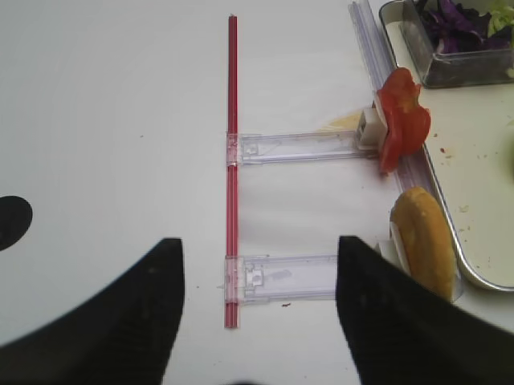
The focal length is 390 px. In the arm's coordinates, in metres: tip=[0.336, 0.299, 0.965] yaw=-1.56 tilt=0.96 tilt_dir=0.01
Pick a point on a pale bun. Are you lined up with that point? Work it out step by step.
Pale bun: at (426, 249)
Spot straight below the gripper: (260, 365)
Gap right in the image ≈ 0.107 m
Gap up in the image ≈ 0.055 m
Image right, in the arm's axes = (cos(yaw), sin(yaw)) = (cos(-1.56), sin(-1.56)) = (0.011, -1.000)
Image up, in the arm's axes = (-sin(yaw), cos(yaw)) = (1.000, 0.011)
Move = gap right × image right + gap up × image up = 0.107 × (0.011, -1.000) + 0.055 × (1.000, 0.011) = (0.056, -0.106) m
New position = tip + move = (0.336, 0.299) + (0.056, -0.106) = (0.392, 0.193) m
Length of the move = √(0.056² + (-0.106)²) = 0.120 m
Lined up (within 0.02 m)? 0.120 ≥ 0.02, so no
